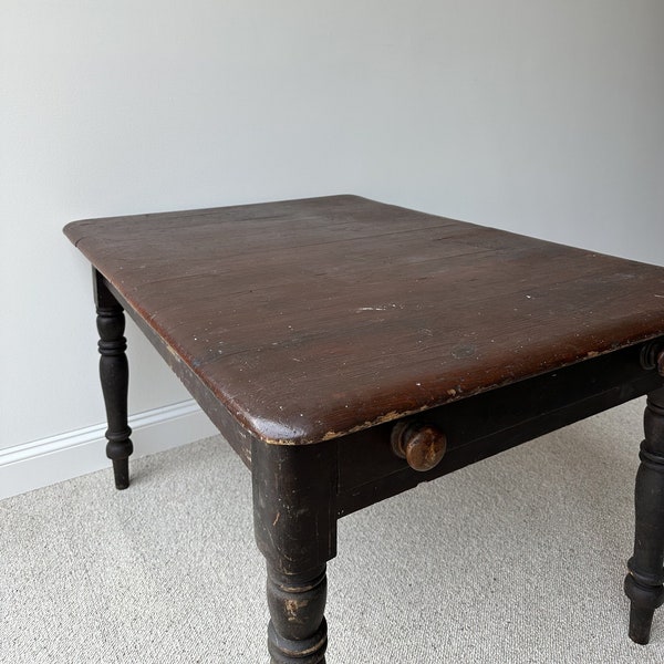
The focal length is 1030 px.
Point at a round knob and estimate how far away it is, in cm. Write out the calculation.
Pixel: (418, 445)
Edge pixels: (392, 431), (443, 456)
Size in pixels = √((443 − 392)² + (456 − 431)²) = 57 px
Physical size ≈ 6.0 cm
Depth = focal length × physical size / size in pixels = 1030 × 6.0 / 57 = 108.4 cm
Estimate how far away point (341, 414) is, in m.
1.020
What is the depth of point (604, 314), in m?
1.215
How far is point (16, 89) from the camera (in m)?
1.625
